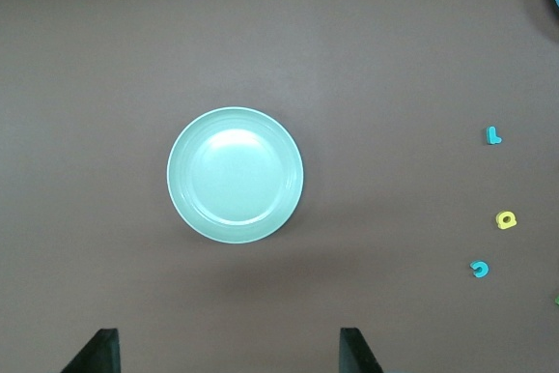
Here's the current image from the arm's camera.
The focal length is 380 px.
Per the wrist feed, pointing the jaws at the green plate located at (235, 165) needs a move up.
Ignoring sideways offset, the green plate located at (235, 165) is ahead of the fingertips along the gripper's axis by 0.39 m.
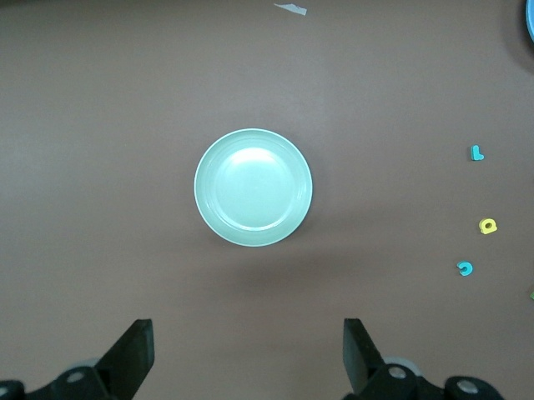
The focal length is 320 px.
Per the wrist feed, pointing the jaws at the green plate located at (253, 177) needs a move up.
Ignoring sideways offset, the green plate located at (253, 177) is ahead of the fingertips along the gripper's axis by 0.39 m.
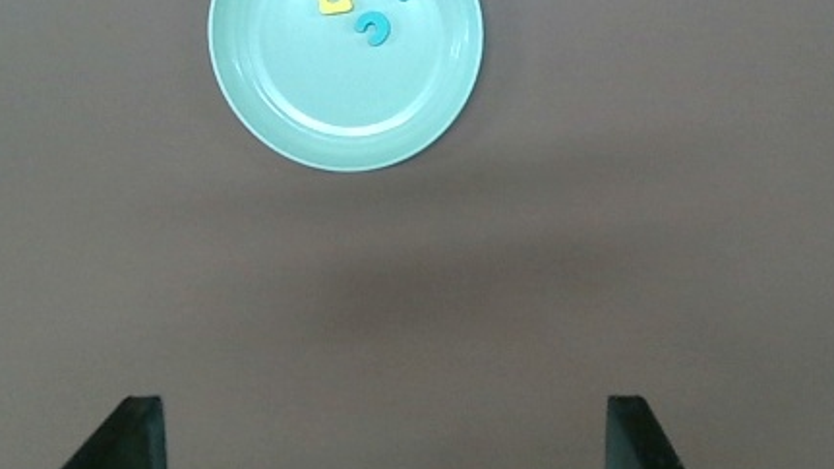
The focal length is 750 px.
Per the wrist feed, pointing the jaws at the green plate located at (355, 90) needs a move up.
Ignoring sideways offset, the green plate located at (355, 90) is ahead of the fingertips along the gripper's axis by 0.40 m.
